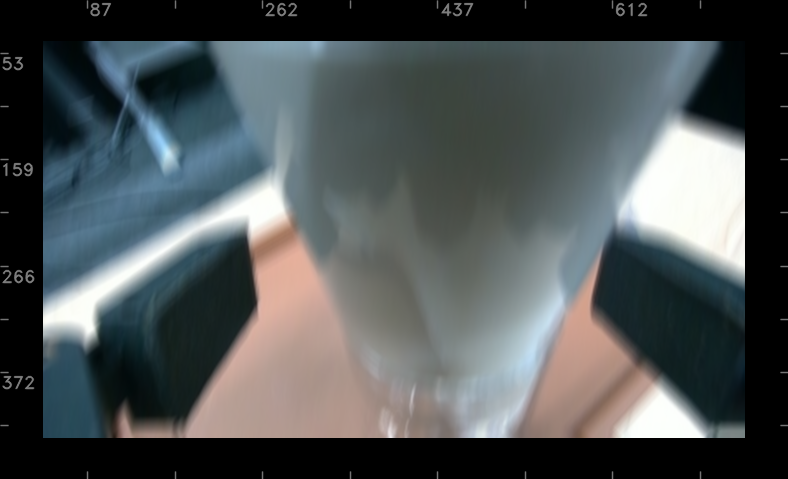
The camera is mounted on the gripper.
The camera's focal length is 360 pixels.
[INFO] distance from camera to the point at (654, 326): 7.3 cm
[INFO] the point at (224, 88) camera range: 184.6 cm
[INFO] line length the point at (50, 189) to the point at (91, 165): 17.0 cm
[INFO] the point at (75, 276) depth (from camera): 116.8 cm
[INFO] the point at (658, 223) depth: 30.0 cm
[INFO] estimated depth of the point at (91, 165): 154.5 cm
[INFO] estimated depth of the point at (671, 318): 6.9 cm
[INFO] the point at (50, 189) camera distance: 146.6 cm
